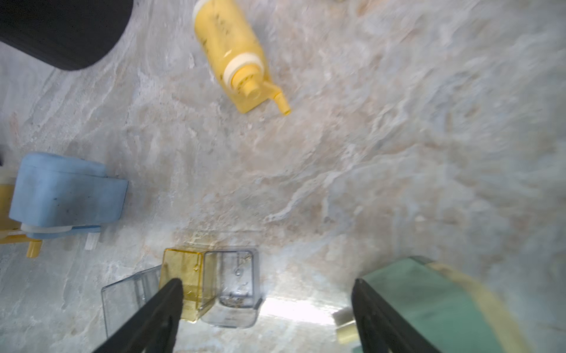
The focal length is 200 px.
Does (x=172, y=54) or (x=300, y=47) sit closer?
(x=300, y=47)

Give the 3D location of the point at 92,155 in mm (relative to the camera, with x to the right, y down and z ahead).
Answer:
(-250, -27, 278)

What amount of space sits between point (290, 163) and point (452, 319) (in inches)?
6.34

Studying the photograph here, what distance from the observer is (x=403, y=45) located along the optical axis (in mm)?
212

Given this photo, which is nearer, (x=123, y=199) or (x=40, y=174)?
(x=40, y=174)

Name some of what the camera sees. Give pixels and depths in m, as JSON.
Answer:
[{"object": "green sharpener", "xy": [429, 302], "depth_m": 0.114}, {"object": "yellow tray", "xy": [186, 274], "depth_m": 0.198}, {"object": "marble-pattern table", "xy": [397, 153], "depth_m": 0.199}]

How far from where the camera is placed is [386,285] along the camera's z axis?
146 mm

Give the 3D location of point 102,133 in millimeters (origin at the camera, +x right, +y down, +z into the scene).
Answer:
(-237, -57, 279)

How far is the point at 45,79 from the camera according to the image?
319 mm

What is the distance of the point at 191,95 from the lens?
0.258m

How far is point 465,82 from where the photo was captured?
0.195 m

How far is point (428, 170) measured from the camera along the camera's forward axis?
19.1cm

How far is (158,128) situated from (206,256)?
0.555 feet

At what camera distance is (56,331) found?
0.827ft

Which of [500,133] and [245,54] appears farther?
[500,133]

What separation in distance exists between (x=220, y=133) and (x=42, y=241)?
10.60 inches

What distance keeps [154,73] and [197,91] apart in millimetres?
75

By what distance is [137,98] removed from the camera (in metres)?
0.275
